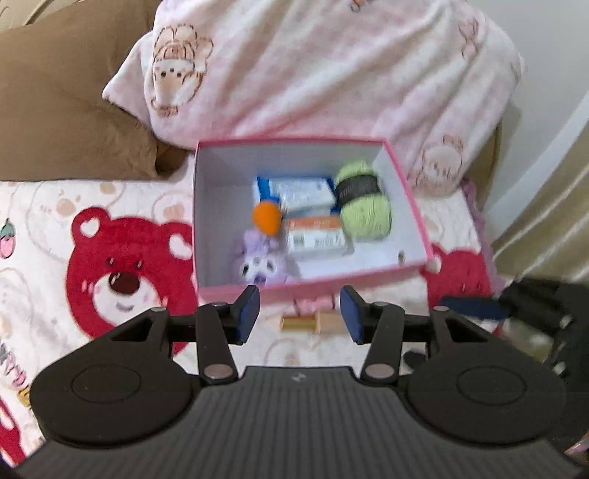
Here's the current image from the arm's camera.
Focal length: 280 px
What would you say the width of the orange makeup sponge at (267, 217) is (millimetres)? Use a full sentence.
Edge to edge, the orange makeup sponge at (267, 217) spans 40 mm.

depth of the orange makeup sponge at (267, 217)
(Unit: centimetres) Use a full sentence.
The estimated depth of the orange makeup sponge at (267, 217) from the camera is 36.8 cm.

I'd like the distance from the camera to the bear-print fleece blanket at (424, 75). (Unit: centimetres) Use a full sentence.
From the viewpoint of this photo, the bear-print fleece blanket at (424, 75) is 34.5 cm away.

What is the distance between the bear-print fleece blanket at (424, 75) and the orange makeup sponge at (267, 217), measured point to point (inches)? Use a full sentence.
The orange makeup sponge at (267, 217) lies at a distance from the bear-print fleece blanket at (424, 75) of about 12.8 in.

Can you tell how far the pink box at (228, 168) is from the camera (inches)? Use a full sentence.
The estimated depth of the pink box at (228, 168) from the camera is 15.7 in.

